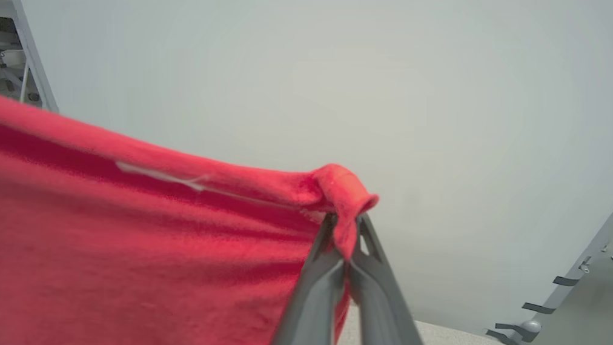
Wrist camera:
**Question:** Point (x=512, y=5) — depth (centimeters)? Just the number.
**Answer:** 37.4

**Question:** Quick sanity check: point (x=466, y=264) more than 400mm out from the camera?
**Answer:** yes

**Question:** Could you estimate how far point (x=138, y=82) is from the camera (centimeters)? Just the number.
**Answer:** 63.1

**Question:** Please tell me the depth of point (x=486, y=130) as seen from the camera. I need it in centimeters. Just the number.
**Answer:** 45.4

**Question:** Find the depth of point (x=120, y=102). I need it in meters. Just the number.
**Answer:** 0.672

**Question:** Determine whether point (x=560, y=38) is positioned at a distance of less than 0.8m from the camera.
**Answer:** yes

